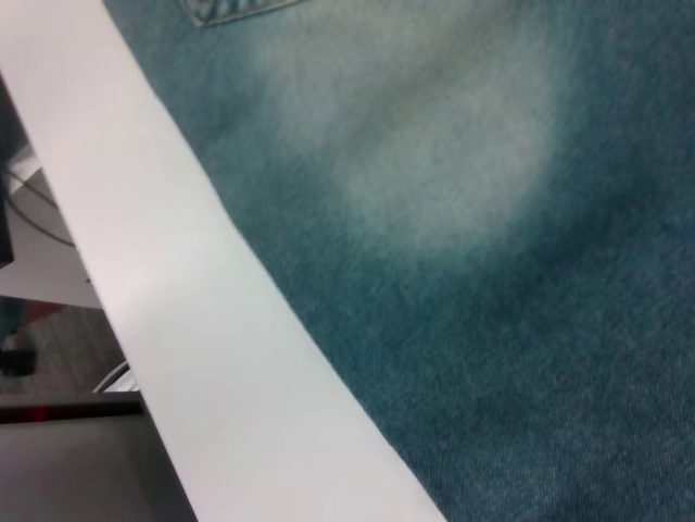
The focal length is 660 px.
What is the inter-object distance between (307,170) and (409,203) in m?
0.044

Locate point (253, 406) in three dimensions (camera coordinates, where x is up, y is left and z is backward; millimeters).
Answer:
(-54, 38, -248)

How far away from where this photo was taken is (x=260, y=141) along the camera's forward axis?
0.261 metres

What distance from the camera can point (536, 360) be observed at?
208 millimetres

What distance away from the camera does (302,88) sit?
0.259 metres

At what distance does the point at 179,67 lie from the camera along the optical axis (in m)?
0.287

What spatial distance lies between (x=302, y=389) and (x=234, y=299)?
46mm

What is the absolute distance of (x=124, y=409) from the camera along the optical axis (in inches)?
24.87

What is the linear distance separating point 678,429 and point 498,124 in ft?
0.359

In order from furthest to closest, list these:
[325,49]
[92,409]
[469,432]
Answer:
[92,409] > [325,49] > [469,432]

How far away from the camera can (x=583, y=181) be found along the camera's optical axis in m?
0.210

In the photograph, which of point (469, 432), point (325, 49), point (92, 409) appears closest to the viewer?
point (469, 432)

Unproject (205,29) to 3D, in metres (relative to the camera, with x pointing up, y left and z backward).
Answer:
(0.100, 0.064, -0.285)

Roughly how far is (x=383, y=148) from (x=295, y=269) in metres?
0.055

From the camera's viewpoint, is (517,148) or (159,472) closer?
(517,148)

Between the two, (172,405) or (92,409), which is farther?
(92,409)

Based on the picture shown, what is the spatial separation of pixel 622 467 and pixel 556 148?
0.100m

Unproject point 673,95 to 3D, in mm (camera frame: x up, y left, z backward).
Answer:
(51, -98, -204)

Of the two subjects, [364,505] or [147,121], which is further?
[147,121]

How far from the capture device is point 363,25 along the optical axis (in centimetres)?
25.3

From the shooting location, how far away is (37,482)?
0.503 metres

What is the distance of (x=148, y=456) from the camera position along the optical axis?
61.6cm
